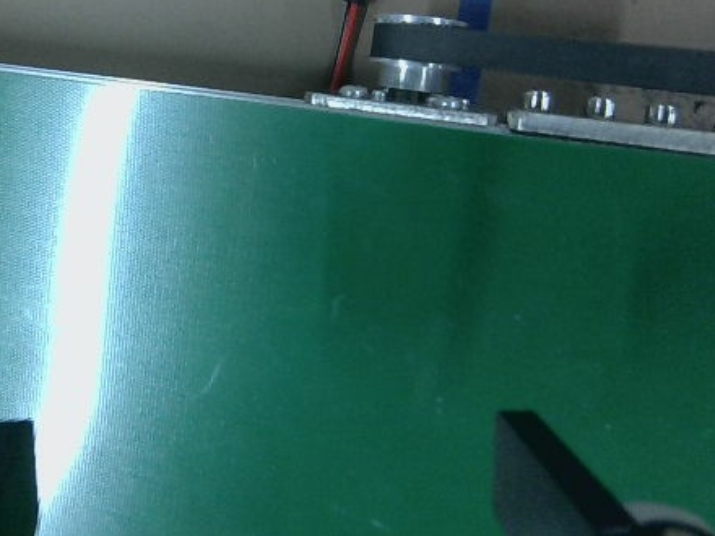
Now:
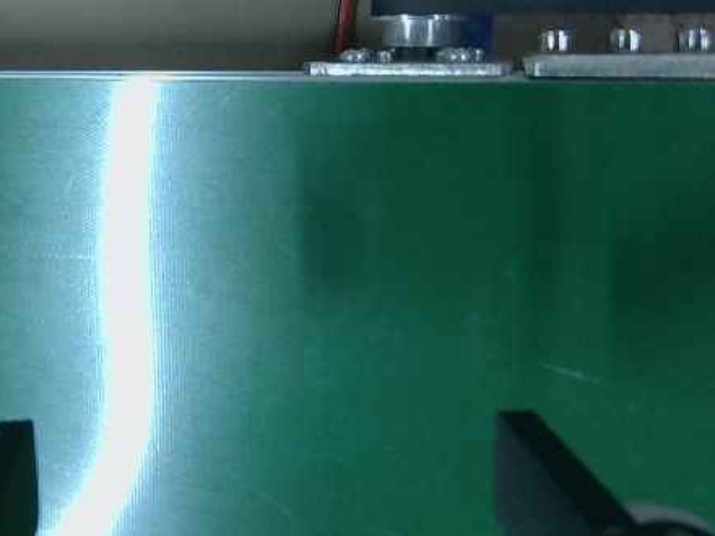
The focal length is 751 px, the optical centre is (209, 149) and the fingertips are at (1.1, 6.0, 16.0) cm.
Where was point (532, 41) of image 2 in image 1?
[517, 98]
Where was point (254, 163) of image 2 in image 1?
[244, 178]
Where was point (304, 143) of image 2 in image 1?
[295, 166]
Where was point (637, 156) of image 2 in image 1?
[601, 213]
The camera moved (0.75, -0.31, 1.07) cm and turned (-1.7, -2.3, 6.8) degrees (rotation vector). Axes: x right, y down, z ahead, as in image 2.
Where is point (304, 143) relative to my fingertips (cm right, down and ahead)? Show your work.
In image 1: (295, 166)
Lens distortion: small
Corrected for the turn = (295, 166) rotated by (1.7, 2.3, -6.8) degrees = (326, 132)
Disparity in x = 326 − 304 = 22 px
Pixels from centre = 326 − 209 = 117 px
Depth = (focal length × move right − pixels from centre × move ahead) ÷ disparity = (751 × 0.75 − 117 × 1.07) ÷ 22 = (563.25 − 125.19) ÷ 22 = 438.06 ÷ 22 = 19.9 cm
Right of the camera = (x − centre x) × depth ÷ focal length = (304 − 209) × 19.9 ÷ 751 = 2.5 cm
Down from the camera = (y − centre y) × depth ÷ focal length = (143 − 149) × 19.9 ÷ 751 = -0.2 cm
Offset = (right, down, depth) − fingertips = (2.5, -0.2, 19.9) − (1.1, 6.0, 16.0) = (1.4, -6.2, 3.9) cm
Would closing now pinch that exact spot? no
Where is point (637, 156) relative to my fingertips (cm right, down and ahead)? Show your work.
In image 1: (601, 213)
Lens distortion: small
Corrected for the turn = (601, 213) rotated by (1.7, 2.3, -6.8) degrees = (643, 142)
Disparity in y = 142 − 156 = -14 px
Pixels from centre = 142 − 149 = -7 px
Depth = (focal length × move down − pixels from centre × move ahead) ÷ disparity = (751 × (-0.31) − (-7) × 1.07) ÷ (-14) = (-232.81 − (-7.49)) ÷ (-14) = -225.32 ÷ (-14) = 16.1 cm
Right of the camera = (x − centre x) × depth ÷ focal length = (637 − 209) × 16.1 ÷ 751 = 9.2 cm
Down from the camera = (y − centre y) × depth ÷ focal length = (156 − 149) × 16.1 ÷ 751 = 0.2 cm
Offset = (right, down, depth) − fingertips = (9.2, 0.2, 16.1) − (1.1, 6.0, 16.0) = (8.1, -5.8, 0.1) cm
Would closing now pinch that exact spot? no
